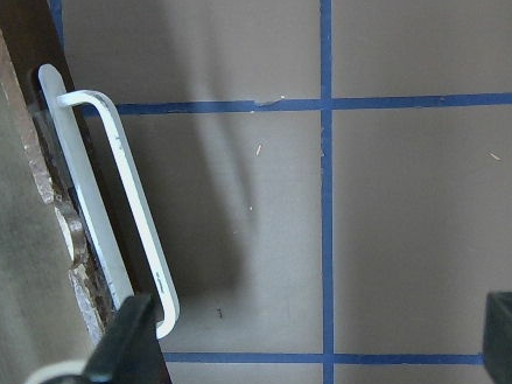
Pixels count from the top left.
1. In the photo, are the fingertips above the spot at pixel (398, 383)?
Yes.
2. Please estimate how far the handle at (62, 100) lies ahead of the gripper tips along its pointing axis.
Approx. 20.3 cm.
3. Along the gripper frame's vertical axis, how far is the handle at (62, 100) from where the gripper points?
4.4 cm up.
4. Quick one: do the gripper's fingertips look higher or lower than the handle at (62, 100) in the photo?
Lower.
